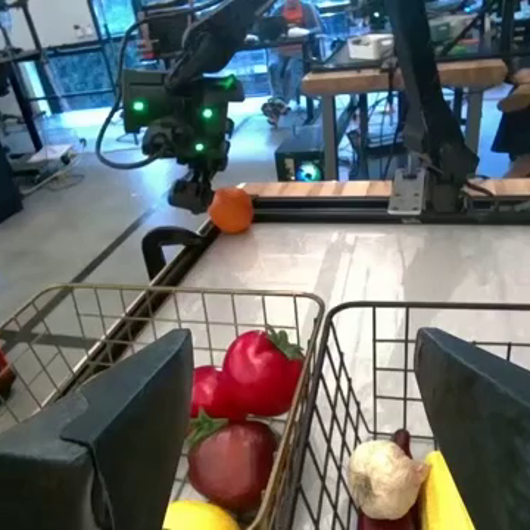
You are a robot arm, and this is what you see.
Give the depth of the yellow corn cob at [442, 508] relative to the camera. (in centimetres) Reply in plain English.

The yellow corn cob at [442, 508] sits 30.4 centimeters from the camera.

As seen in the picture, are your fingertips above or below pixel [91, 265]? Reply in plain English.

In the picture, the fingertips are below pixel [91, 265].

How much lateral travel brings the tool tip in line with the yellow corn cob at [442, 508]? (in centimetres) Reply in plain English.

The TCP must translate sideways to align with the yellow corn cob at [442, 508], by 10.7 centimeters to the right.

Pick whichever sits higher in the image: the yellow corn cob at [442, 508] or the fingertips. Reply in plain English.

The fingertips are higher in the image.

